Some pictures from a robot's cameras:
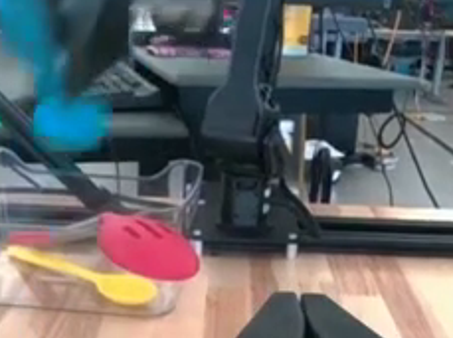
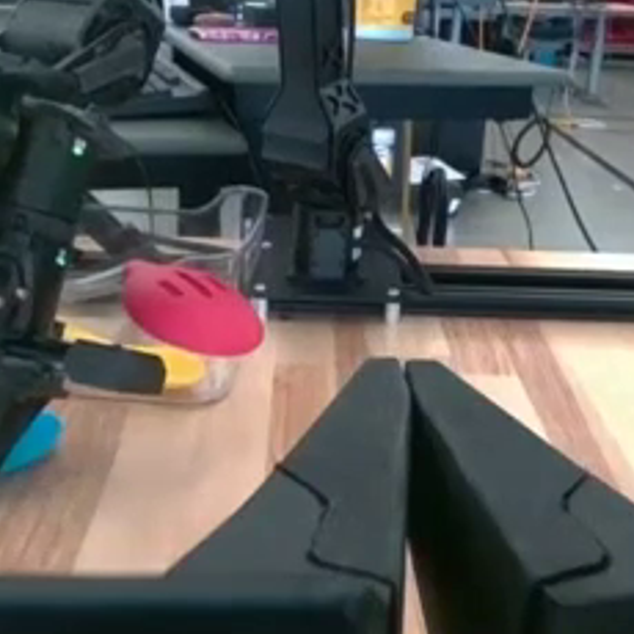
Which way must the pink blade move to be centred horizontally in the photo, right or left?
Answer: right
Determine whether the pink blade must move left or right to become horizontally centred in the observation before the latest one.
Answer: right
